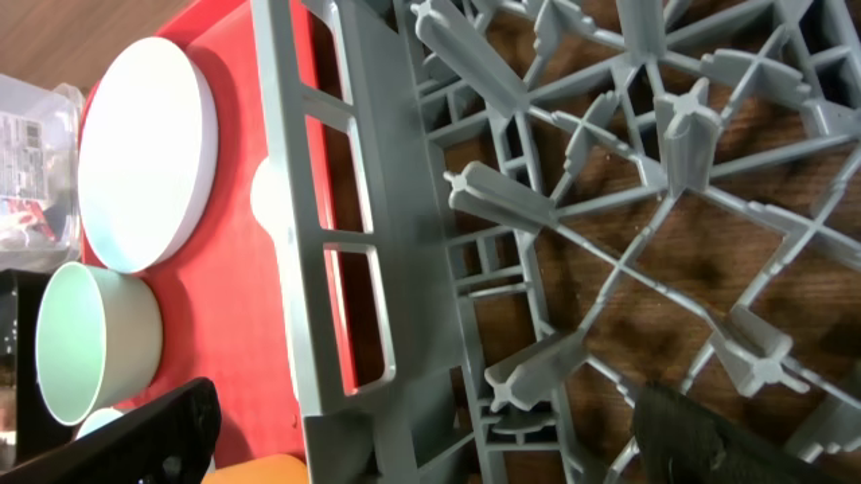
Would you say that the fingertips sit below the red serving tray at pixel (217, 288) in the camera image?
Yes.
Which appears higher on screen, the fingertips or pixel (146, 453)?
The fingertips.
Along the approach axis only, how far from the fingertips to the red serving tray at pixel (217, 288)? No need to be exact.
8 in.
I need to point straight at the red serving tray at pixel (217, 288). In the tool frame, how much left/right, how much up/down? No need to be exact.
Left: 6 in; down: 3 in.
